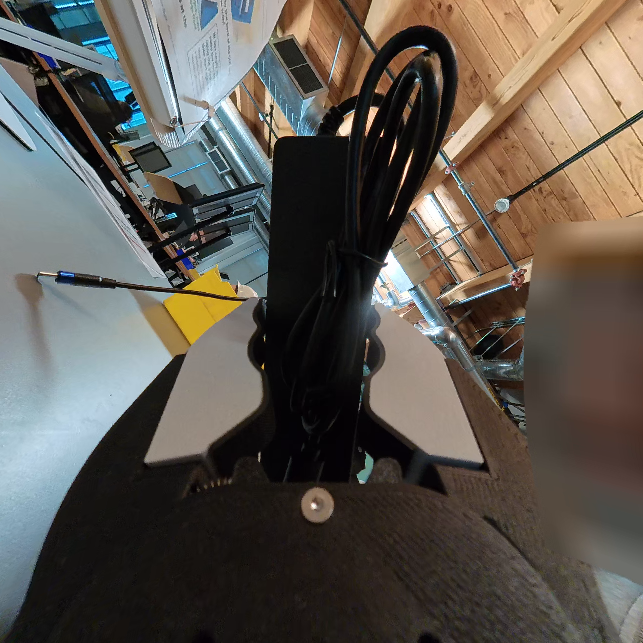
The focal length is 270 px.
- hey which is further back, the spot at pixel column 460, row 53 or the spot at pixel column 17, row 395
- The spot at pixel column 460, row 53.
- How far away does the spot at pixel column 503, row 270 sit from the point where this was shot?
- 2.67 metres.
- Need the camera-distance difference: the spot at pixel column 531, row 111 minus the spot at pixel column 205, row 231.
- 0.60 metres.
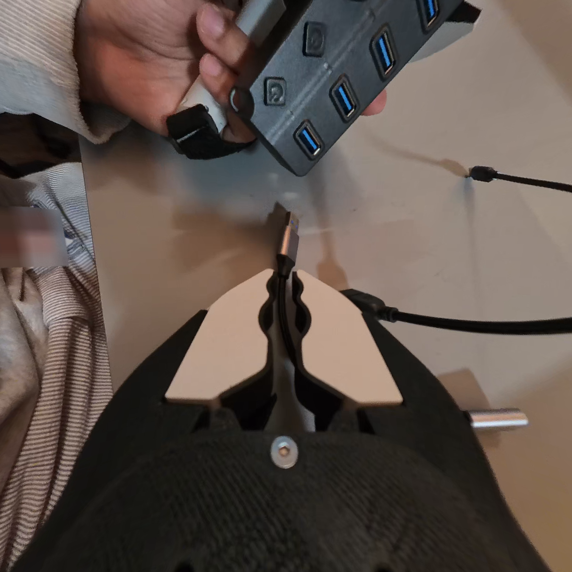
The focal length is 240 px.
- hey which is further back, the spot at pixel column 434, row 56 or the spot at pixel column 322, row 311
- The spot at pixel column 434, row 56.
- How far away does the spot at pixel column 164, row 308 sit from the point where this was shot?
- 0.14 metres.
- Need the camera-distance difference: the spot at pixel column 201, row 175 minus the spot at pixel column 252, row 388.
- 0.10 metres.
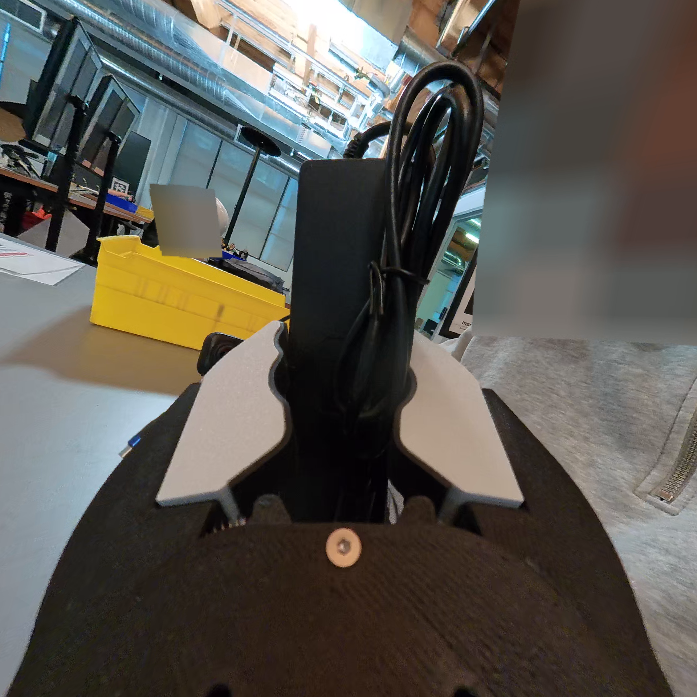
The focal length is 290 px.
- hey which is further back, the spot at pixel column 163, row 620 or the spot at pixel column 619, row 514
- The spot at pixel column 619, row 514.
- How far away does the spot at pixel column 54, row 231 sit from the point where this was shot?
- 0.91 metres.
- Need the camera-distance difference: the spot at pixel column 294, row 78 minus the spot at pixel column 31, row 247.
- 3.13 metres.
